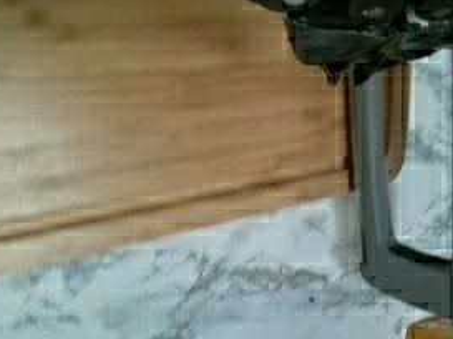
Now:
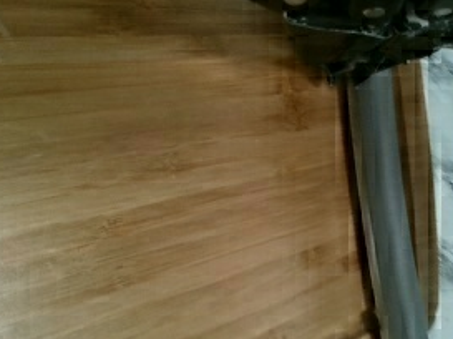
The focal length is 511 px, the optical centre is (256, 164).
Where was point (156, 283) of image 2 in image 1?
[215, 110]
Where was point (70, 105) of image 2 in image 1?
out of view
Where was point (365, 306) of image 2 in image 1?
[346, 152]
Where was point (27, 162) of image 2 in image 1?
[149, 29]
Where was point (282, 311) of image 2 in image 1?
[290, 143]
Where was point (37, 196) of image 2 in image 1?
[154, 50]
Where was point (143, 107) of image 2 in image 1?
[213, 4]
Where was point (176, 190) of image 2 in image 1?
[230, 58]
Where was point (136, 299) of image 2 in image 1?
[203, 117]
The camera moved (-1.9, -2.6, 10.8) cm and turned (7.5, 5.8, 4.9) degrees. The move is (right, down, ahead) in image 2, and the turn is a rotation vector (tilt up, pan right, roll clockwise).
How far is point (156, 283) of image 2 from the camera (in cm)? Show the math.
In image 1: (215, 110)
Lens distortion: small
Corrected for the turn = (215, 110) rotated by (-7.5, -5.8, -4.9) degrees = (161, 183)
Parallax in y = 183 - 283 = -100 px
Pixels from centre = 183 - 164 = 19 px
Depth = (focal length · move down - pixels from centre · move ahead) / parallax = (511 · (-2.6) - 19 · 10.8) / (-100) = (-1328.6 - 205.2) / (-100) = -1533.8 / (-100) = 15.3 cm
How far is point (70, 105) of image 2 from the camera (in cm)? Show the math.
In image 1: out of view, so can't triangulate
Depth by eye ≈ 14.3 cm
